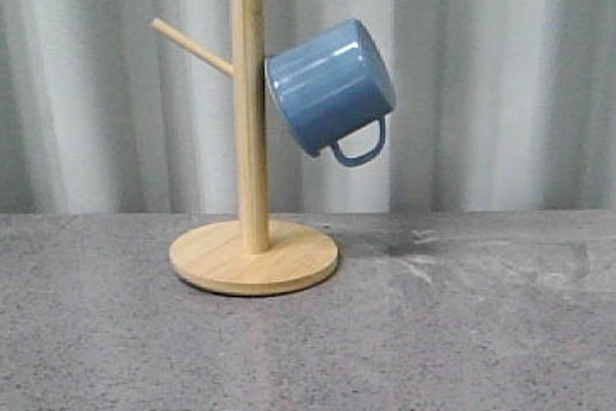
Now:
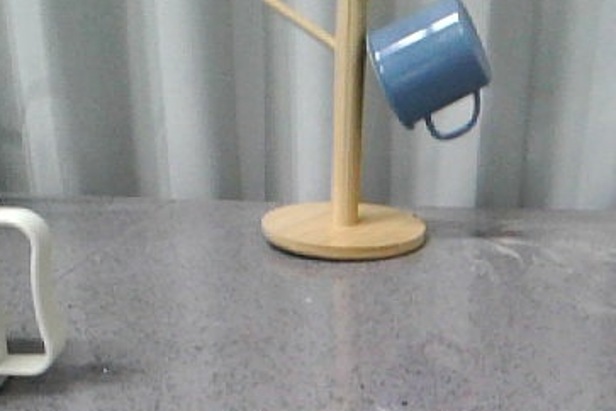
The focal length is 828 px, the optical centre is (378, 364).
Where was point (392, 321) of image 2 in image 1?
[307, 380]
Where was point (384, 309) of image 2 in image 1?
[298, 364]
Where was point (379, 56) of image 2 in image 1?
[278, 86]
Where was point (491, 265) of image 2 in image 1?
[404, 295]
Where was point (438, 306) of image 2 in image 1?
[353, 356]
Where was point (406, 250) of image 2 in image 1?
[319, 279]
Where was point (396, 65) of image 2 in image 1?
[296, 95]
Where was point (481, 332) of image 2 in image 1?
[395, 389]
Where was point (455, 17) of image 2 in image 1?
[355, 45]
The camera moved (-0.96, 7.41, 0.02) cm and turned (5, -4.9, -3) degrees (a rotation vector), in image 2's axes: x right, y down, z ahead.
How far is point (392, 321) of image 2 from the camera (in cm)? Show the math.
Same point in image 1: (307, 380)
Lens distortion: small
Without the rotation = (307, 380) rotated by (-5, 4.9, 3) degrees = (375, 451)
Disparity in y = 451 - 321 = 130 px
Pixels from centre = 451 - 364 = 87 px
Depth = (focal length × move down - pixels from centre × move ahead) / disparity = (828 × 7.41 - 87 × 0.02) / 130 = (6135.48 - 1.74) / 130 = 6133.74 / 130 = 47.2 cm
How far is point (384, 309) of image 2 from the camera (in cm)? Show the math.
Same point in image 1: (298, 364)
Lens distortion: small
Without the rotation = (298, 364) rotated by (-5, 4.9, 3) degrees = (367, 434)
Disparity in y = 434 - 309 = 125 px
Pixels from centre = 434 - 364 = 70 px
Depth = (focal length × move down - pixels from centre × move ahead) / disparity = (828 × 7.41 - 70 × 0.02) / 125 = (6135.48 - 1.4) / 125 = 6134.08 / 125 = 49.1 cm
